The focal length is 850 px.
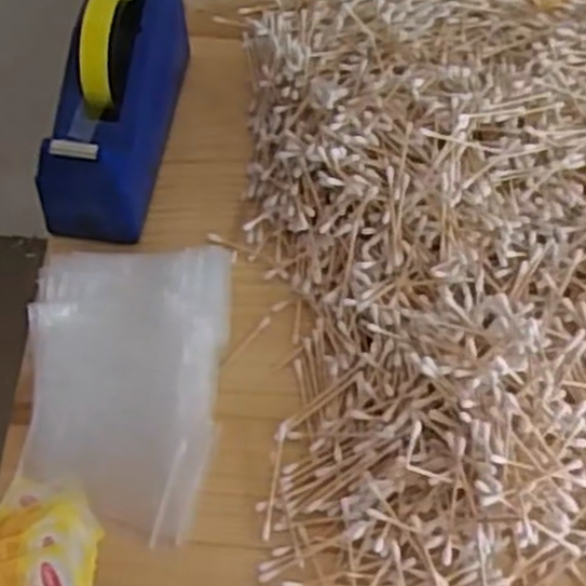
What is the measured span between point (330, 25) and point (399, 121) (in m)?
0.129

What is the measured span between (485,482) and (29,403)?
281mm

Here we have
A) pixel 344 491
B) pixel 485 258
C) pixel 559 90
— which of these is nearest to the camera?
pixel 344 491

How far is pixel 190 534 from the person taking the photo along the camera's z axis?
52.3cm

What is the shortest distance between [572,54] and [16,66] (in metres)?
0.741

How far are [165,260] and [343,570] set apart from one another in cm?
22.3

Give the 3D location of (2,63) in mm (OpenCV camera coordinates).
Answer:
(-384, -304, 1090)

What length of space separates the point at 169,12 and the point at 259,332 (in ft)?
0.818

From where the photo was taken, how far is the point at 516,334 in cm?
53.2

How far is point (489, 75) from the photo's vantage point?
657 mm

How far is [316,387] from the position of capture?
559 millimetres

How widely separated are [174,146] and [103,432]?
0.812 feet

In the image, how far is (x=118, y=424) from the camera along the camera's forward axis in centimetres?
52.7

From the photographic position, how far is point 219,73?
70.8 cm

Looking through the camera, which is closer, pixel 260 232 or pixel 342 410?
pixel 342 410

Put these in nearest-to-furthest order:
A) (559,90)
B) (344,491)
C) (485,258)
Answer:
(344,491) → (485,258) → (559,90)

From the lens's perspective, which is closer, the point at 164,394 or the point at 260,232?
the point at 164,394

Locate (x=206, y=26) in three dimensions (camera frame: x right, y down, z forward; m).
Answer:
(-0.074, -0.228, 0.713)

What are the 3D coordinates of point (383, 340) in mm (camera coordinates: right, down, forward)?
(58, 30, 552)

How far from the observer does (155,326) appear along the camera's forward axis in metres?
0.540

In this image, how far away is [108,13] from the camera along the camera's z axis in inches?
22.37

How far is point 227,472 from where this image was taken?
54.3 centimetres
